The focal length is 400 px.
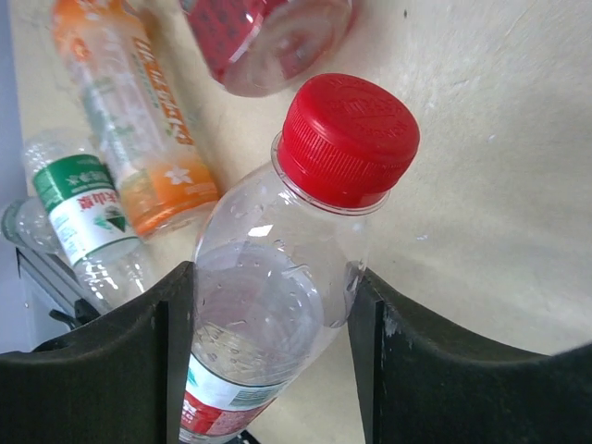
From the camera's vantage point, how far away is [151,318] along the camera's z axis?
0.090 m

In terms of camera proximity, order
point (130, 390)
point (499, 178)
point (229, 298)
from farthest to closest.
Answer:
point (499, 178), point (229, 298), point (130, 390)

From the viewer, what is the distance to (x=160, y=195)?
25.2 cm

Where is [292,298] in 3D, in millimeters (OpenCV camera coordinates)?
(-1, 24, 127)

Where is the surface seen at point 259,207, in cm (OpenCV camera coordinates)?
(-1.1, -0.4, 12.2)

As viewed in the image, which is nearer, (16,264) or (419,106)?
(419,106)

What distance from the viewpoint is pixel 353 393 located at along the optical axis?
0.878 feet

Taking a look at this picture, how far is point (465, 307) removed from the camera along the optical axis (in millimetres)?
209

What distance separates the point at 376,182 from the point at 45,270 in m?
0.597

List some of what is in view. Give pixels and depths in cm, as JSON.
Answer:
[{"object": "bottle", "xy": [285, 268], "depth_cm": 12.4}]

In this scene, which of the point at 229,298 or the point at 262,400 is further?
the point at 262,400

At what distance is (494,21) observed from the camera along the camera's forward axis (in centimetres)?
17.3

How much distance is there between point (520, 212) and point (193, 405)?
169mm

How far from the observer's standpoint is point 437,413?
0.066 meters

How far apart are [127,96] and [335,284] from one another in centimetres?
20.2

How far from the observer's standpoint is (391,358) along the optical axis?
0.297 feet

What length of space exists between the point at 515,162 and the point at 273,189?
0.401 ft

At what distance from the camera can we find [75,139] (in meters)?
0.368
